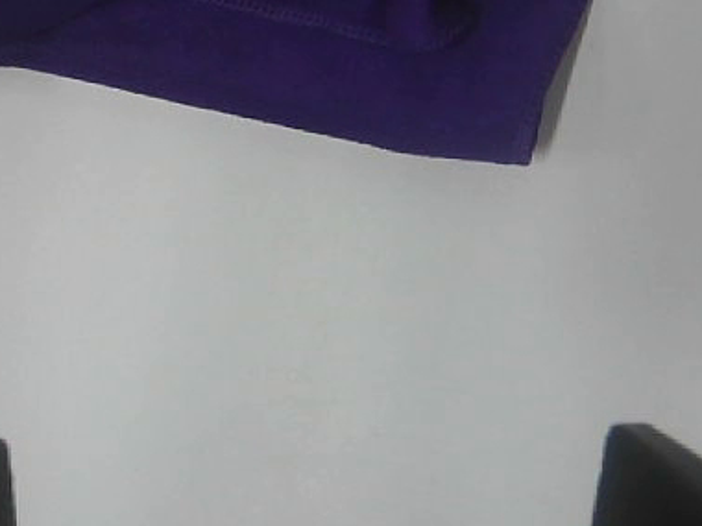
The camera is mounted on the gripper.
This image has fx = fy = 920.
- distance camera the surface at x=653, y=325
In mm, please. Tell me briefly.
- From the lens, the surface at x=653, y=325 is about 307 millimetres away.
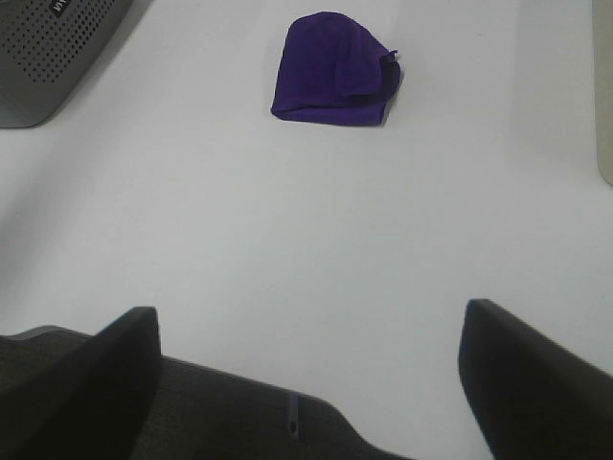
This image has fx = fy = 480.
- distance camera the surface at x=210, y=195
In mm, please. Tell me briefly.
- From the lens, the surface at x=210, y=195 is about 570 millimetres away.
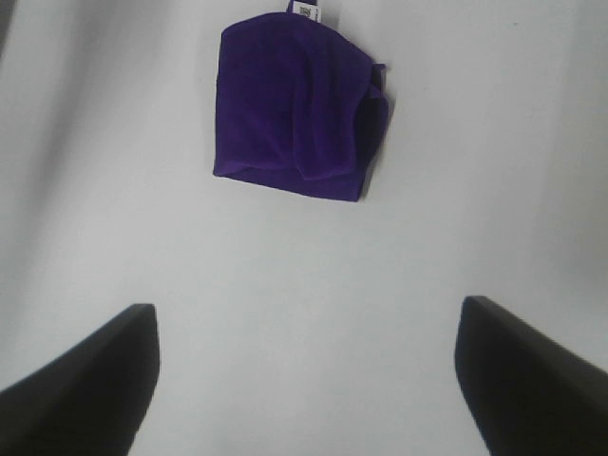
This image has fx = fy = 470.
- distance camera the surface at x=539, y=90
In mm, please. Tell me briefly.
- From the lens, the surface at x=539, y=90 is about 384 millimetres away.
